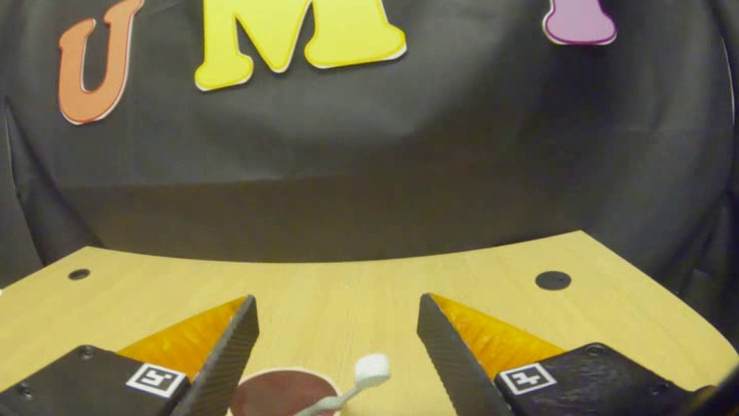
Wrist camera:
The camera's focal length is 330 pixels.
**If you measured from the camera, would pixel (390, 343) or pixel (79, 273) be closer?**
pixel (390, 343)

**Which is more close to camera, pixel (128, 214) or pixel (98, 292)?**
pixel (98, 292)

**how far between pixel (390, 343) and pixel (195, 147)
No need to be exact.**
approximately 0.45 m

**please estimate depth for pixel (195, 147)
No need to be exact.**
approximately 0.49 m

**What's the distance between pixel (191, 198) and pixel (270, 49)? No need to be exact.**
approximately 0.32 m

